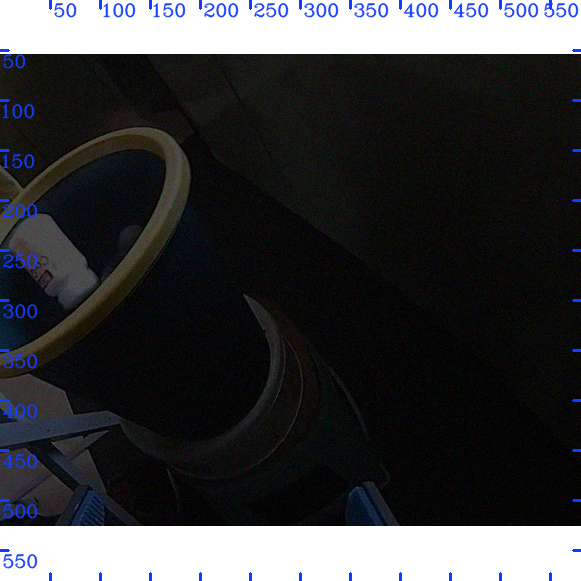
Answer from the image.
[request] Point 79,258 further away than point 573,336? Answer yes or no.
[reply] No.
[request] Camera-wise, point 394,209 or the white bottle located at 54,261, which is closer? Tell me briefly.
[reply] The white bottle located at 54,261 is the nearer one.
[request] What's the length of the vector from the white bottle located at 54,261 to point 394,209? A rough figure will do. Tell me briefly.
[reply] I'd say 20 in.
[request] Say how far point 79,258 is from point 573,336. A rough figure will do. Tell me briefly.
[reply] About 21 in apart.
